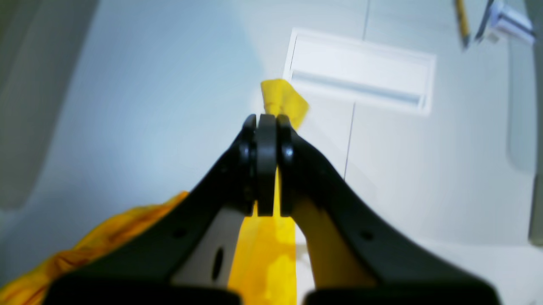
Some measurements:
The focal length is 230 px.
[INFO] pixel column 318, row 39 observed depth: 38.4 cm
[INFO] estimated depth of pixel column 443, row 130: 36.9 cm
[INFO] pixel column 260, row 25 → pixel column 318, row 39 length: 10.0 cm
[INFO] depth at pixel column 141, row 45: 36.6 cm
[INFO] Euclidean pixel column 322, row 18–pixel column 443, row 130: 27.1 cm
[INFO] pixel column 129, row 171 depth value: 33.5 cm
